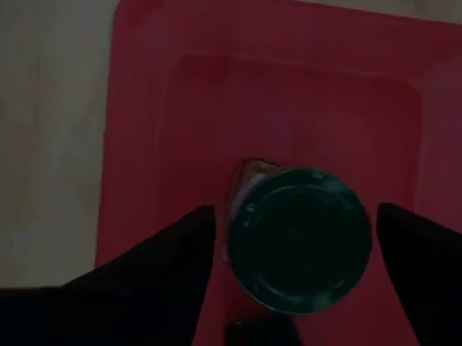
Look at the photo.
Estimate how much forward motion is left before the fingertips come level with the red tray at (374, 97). It's 125 mm.
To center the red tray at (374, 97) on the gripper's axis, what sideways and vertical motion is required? Go 60 mm to the right and 20 mm up.
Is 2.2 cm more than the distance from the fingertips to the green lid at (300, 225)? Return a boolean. true
